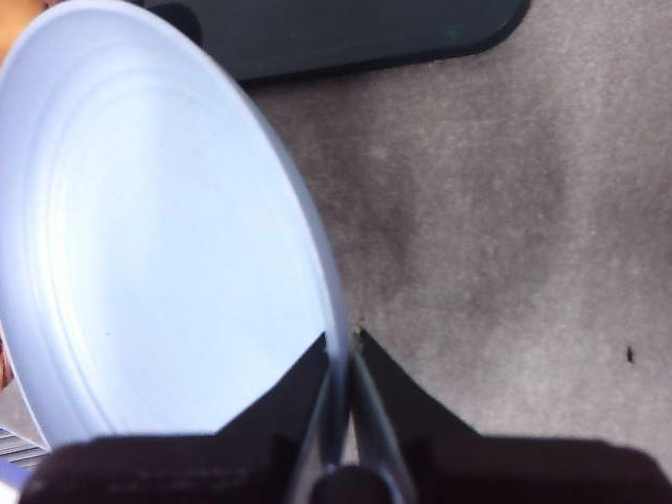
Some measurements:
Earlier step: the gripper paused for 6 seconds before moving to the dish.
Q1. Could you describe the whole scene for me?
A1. A pale bluish-white dish is tilted on the left, with its rim between the dark fingers of a gripper at the bottom. Behind it is a mottled grey surface with a small dark speck on the right. A black object with a rounded corner lies at the top, and bits of orange and other colours peek out at the left edge.

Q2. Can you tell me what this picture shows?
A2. A gripper's dark fingers are at the rim of a pale, bluish-white round dish above a grey surface.

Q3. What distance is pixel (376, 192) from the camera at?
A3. 23.0 centimetres.

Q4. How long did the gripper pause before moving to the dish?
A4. 6 seconds

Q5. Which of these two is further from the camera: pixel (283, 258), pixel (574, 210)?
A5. Pixel (574, 210).

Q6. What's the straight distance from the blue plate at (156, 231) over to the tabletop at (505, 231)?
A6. 13.9 centimetres.

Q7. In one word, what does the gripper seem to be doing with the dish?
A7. Grasping

